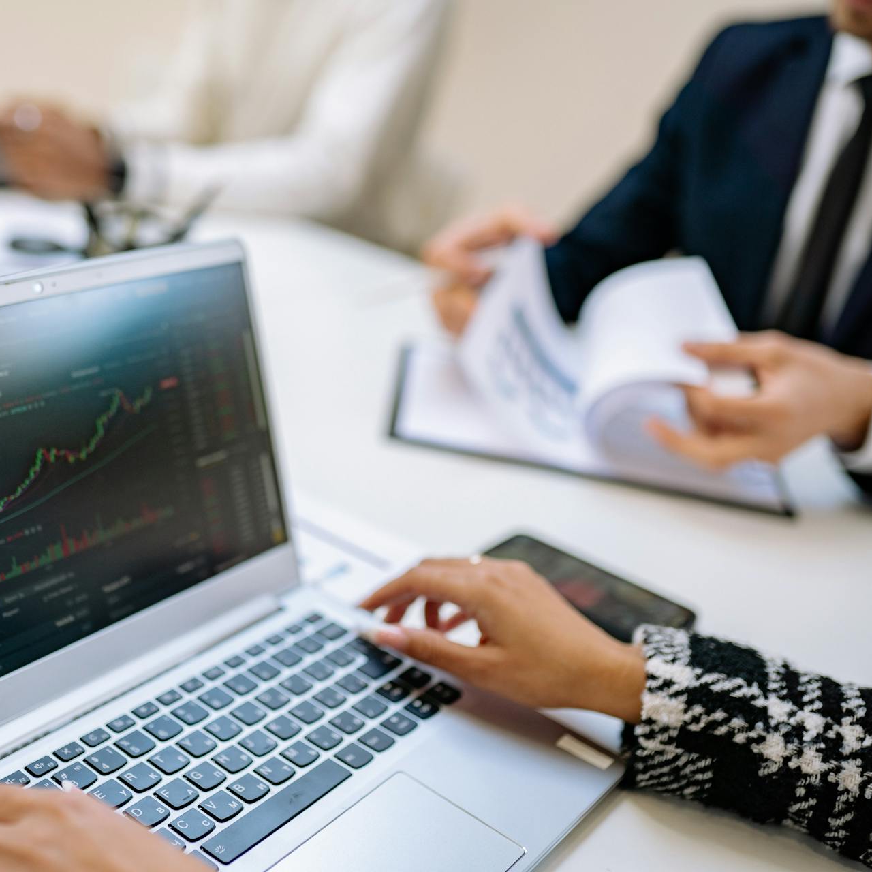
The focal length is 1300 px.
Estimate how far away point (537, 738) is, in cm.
72.8
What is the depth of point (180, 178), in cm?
142.7
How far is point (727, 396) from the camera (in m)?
0.967
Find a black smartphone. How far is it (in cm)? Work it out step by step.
Position in the image: (594, 590)
Edge pixels: (495, 546), (689, 627)
Apparent size = √((689 - 495)² + (627 - 546)²) = 210 px
True size ≈ 13.5 cm
Distance = focal length × true size / apparent size = 1300 × 13.5 / 210 = 83.6 cm
